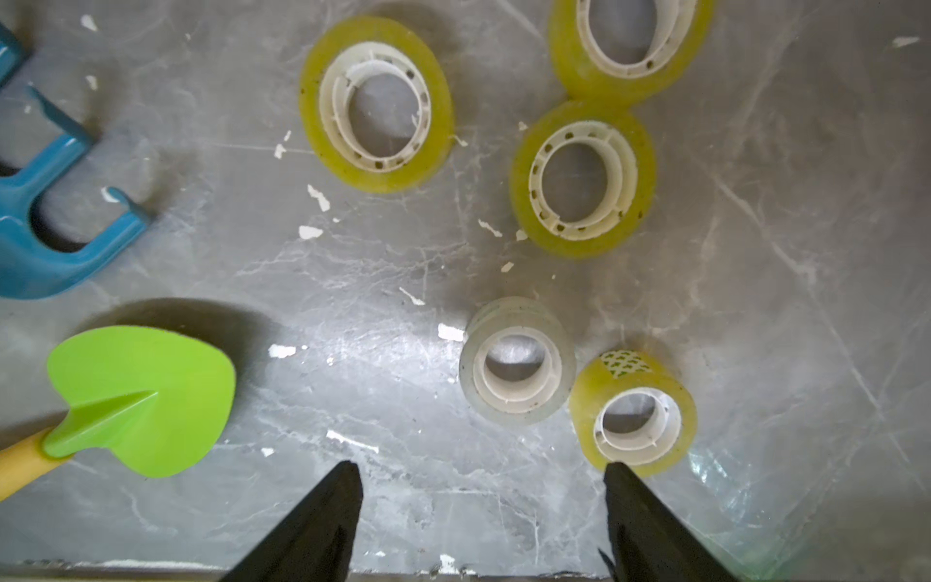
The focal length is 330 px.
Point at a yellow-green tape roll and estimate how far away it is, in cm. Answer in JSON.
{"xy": [366, 47], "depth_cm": 10.2}
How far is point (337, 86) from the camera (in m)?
0.107
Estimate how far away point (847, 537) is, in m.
0.171
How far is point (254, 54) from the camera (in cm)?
11.7
